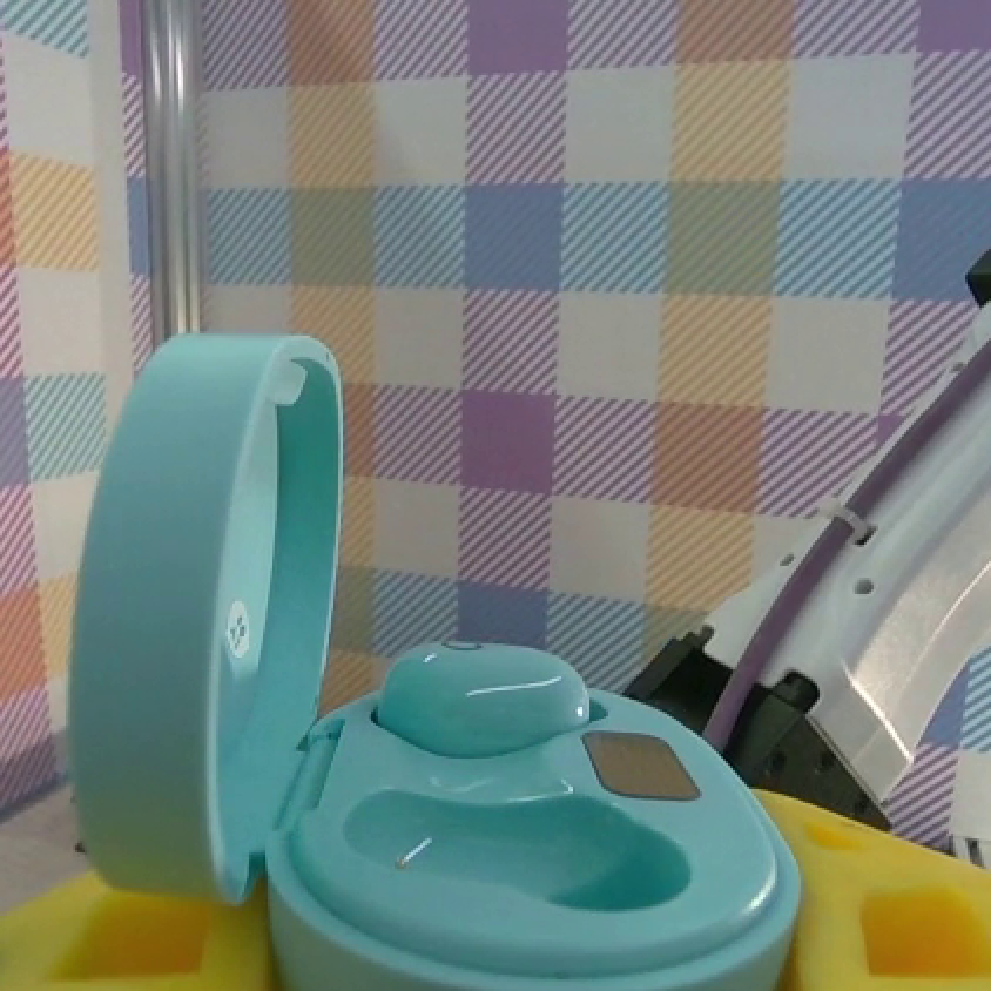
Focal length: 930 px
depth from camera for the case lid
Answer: Somewhere near 54 millimeters.
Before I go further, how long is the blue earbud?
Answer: Looks like 20 millimeters.
